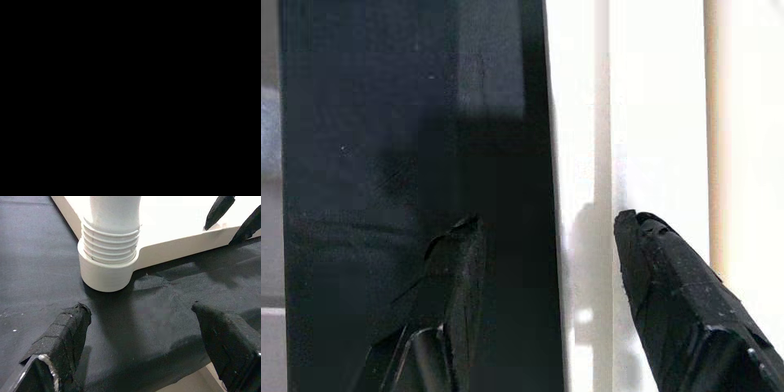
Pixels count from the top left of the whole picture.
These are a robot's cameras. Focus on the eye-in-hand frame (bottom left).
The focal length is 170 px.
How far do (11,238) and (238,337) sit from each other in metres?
0.219

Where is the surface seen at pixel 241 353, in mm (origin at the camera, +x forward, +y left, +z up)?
(64, -43, -23)

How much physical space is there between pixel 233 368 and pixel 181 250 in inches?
6.21

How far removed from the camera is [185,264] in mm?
213

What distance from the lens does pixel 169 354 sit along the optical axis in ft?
0.447

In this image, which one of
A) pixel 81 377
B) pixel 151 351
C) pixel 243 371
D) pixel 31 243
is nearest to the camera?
pixel 243 371

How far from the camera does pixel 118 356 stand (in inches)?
4.81

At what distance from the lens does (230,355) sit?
0.228ft

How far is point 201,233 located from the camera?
19.6 centimetres

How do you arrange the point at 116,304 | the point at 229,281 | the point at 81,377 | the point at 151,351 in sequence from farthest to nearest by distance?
the point at 229,281
the point at 116,304
the point at 151,351
the point at 81,377

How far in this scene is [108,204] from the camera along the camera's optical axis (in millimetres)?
106

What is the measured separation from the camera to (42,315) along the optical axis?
129mm

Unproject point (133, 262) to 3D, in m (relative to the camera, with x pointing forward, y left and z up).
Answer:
(0.142, -0.002, 0.027)

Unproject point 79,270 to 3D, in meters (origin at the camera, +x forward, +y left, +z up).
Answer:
(0.168, 0.053, 0.024)

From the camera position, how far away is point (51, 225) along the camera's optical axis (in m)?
0.207

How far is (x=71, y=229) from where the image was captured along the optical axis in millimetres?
208

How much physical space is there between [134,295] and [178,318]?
0.047m

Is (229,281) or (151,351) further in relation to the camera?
(229,281)

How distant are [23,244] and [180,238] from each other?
0.169 meters

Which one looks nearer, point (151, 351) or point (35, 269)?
point (151, 351)

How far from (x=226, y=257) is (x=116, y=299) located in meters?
0.194

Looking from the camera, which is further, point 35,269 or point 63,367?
point 35,269

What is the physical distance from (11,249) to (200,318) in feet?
0.615
